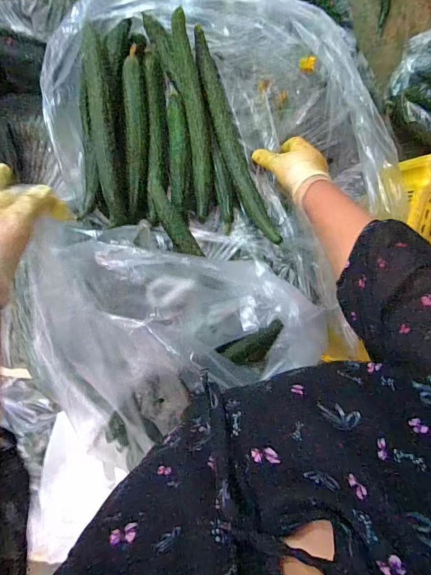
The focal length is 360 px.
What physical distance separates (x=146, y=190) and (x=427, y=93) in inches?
40.73

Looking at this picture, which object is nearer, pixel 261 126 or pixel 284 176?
pixel 284 176

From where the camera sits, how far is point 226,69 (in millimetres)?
562

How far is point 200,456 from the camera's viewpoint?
0.903 ft

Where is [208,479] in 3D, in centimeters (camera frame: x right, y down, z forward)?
(-0.5, 13.1, 25.1)

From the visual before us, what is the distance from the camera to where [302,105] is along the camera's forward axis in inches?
23.18

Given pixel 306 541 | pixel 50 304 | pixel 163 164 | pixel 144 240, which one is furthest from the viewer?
pixel 163 164

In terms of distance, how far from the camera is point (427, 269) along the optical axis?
34.1 cm

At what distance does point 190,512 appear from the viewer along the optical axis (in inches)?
9.22

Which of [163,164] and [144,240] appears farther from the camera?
[163,164]

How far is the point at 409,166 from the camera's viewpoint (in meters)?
0.885

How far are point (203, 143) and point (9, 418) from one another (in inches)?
32.34

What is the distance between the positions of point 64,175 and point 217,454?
43.7 cm

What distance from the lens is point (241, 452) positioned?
0.253 metres

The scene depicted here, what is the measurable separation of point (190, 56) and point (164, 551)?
1.924 feet

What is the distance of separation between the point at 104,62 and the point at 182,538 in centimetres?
59.2

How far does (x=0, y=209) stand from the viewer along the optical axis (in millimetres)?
356

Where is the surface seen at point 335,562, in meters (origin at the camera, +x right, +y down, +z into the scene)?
(0.059, 0.135, 0.180)

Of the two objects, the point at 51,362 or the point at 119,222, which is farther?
the point at 119,222

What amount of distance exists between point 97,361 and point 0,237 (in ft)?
0.664

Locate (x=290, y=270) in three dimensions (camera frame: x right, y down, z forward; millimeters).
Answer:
(118, -27, 560)

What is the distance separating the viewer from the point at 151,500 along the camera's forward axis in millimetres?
253

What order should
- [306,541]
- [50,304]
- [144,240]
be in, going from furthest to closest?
1. [144,240]
2. [50,304]
3. [306,541]
